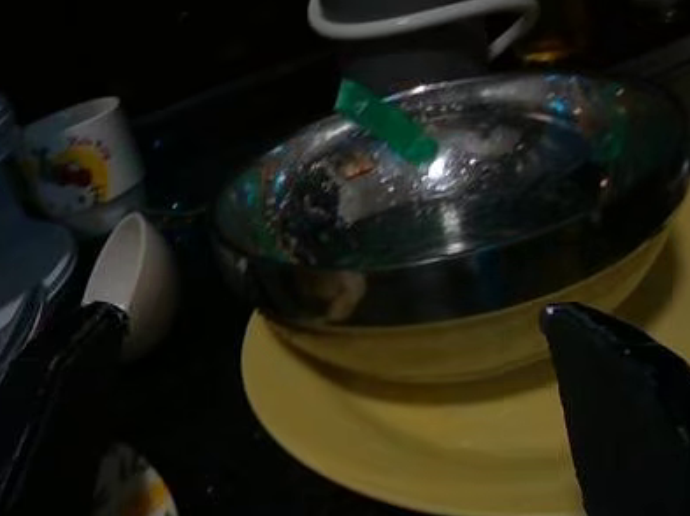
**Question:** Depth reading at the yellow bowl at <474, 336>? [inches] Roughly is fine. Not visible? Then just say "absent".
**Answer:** approximately 9in

